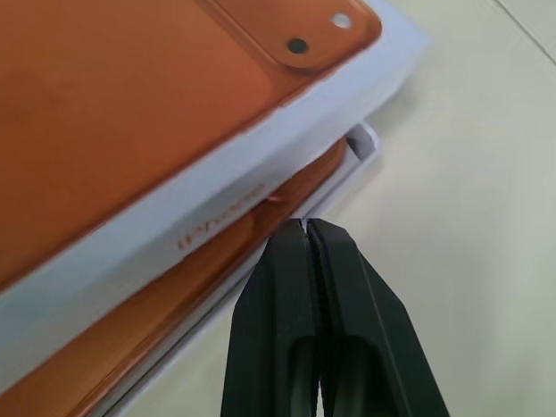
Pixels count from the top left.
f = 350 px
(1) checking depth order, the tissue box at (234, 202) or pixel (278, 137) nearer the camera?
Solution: I can't spot any tissue box.
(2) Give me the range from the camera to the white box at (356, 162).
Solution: Close to 0.134 meters.
